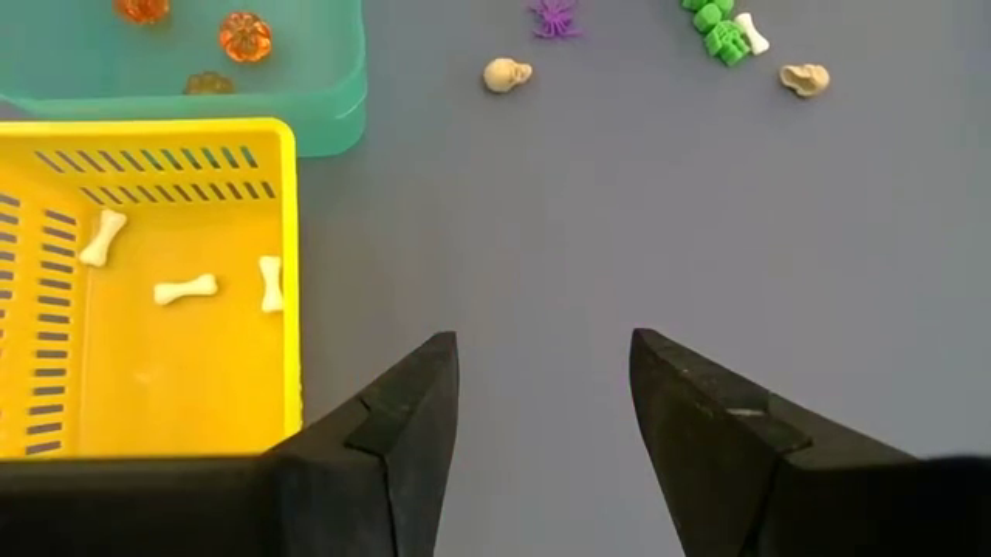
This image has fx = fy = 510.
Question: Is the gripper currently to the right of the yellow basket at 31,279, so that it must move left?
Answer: Yes

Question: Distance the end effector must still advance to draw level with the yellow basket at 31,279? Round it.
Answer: The gripper's remaining advance to be level with the yellow basket at 31,279 is 8 centimeters.

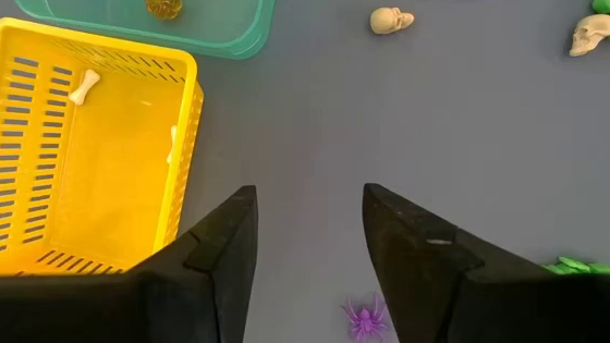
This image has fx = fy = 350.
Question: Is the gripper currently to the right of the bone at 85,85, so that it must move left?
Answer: Yes

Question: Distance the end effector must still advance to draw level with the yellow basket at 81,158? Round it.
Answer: The gripper's remaining advance to be level with the yellow basket at 81,158 is 13 centimeters.

